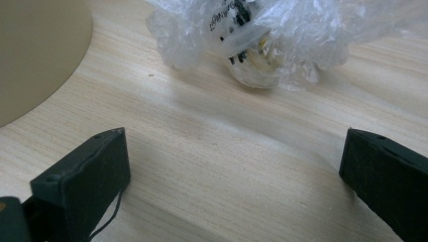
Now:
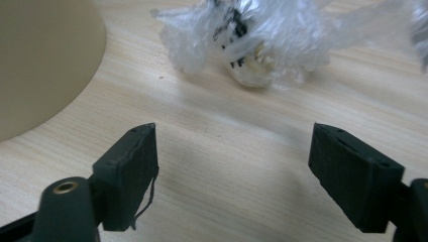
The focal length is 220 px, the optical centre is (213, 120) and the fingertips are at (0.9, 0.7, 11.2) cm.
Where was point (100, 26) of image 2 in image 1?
[86, 18]
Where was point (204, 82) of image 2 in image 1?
[199, 81]
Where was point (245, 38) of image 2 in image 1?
[249, 26]
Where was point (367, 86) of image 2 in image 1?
[387, 91]
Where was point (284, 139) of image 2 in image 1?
[291, 150]
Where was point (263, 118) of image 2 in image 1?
[267, 124]
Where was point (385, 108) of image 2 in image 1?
[408, 116]
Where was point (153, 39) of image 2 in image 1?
[145, 34]
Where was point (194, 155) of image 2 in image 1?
[184, 166]
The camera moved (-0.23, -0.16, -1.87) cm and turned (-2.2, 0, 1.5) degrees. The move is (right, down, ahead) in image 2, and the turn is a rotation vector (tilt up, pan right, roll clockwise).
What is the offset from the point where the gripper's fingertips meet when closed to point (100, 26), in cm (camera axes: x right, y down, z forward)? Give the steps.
In image 1: (86, 18)
Lens distortion: small
Corrected for the turn = (86, 18) rotated by (2.2, 0, -1.5) degrees = (81, 11)
Parallax in x = 81 - 100 = -19 px
Pixels from centre = 81 - 213 = -132 px
Depth = (focal length * move right - pixels from centre * move ahead) / parallax = (220 * (-0.23) - (-132) * (-1.87)) / (-19) = (-50.6 - 246.84) / (-19) = -297.44 / (-19) = 15.7 cm
Right of the camera: about -8.2 cm
Down from the camera: about -6.8 cm
From the fingertips = (right, down, depth) - fingertips = (-8.2, -6.8, 15.7) - (0.9, 0.7, 11.2) = (-9.1, -7.5, 4.5) cm
If I closed now, would that point be between the fingertips? no
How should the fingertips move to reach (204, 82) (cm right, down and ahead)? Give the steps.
In image 1: (199, 81)
Lens distortion: small
Corrected for the turn = (199, 81) rotated by (2.2, 0, -1.5) degrees = (198, 73)
Parallax in y = 73 - 82 = -9 px, too small to triangulate
Depth: about 13.9 cm
Right of the camera = (x - centre x) * depth / focal length = (204 - 213) * 13.9 / 220 = -0.6 cm
Down from the camera = (y - centre y) * depth / focal length = (82 - 120) * 13.9 / 220 = -2.4 cm
From the fingertips = (right, down, depth) - fingertips = (-0.6, -2.4, 13.9) - (0.9, 0.7, 11.2) = (-1.5, -3.1, 2.7) cm
If I closed now, would that point be between the fingertips? no
